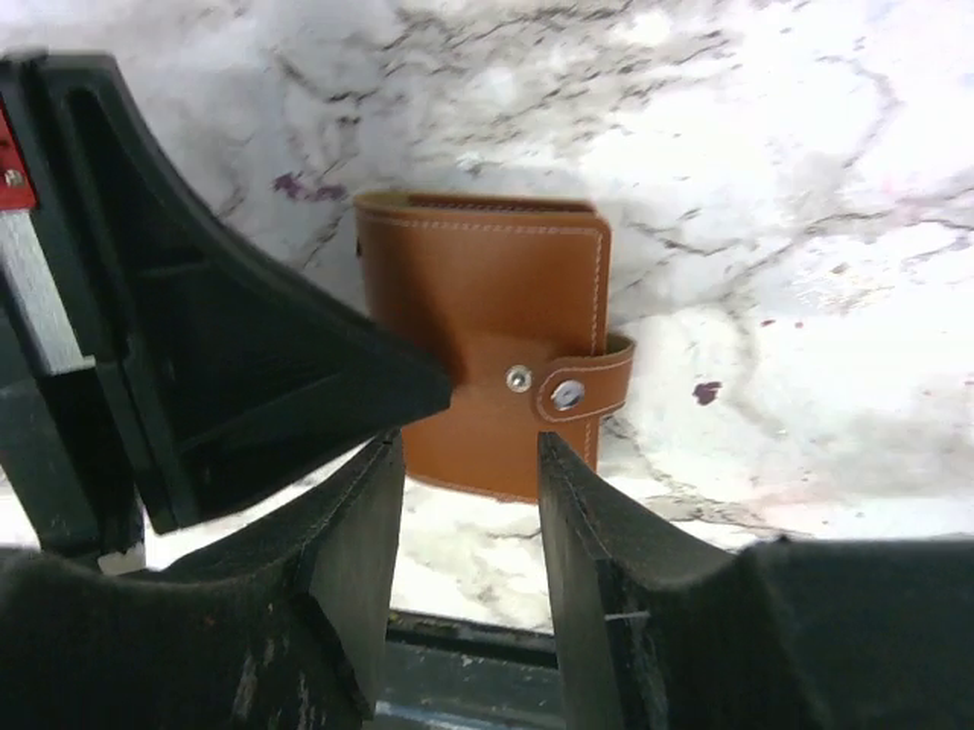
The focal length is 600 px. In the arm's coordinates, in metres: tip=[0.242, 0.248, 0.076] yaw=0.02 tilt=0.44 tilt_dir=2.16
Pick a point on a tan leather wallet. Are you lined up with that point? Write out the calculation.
Tan leather wallet: at (492, 282)
Where the gripper would land: (507, 366)
Gap right in the image ≈ -0.004 m
Gap up in the image ≈ 0.028 m
Image right, in the arm's axes = (cos(yaw), sin(yaw)) = (cos(0.02), sin(0.02)) = (1.000, 0.020)
Image up, in the arm's axes = (-sin(yaw), cos(yaw)) = (-0.020, 1.000)
Move = gap right × image right + gap up × image up = -0.004 × (1.000, 0.020) + 0.028 × (-0.020, 1.000) = (-0.005, 0.028) m
Target = tip + move = (0.242, 0.248) + (-0.005, 0.028) = (0.237, 0.276) m
Distance to move = √((-0.005)² + 0.028²) = 0.028 m
Lined up (within 0.02 m)? 0.028 ≥ 0.02, so no
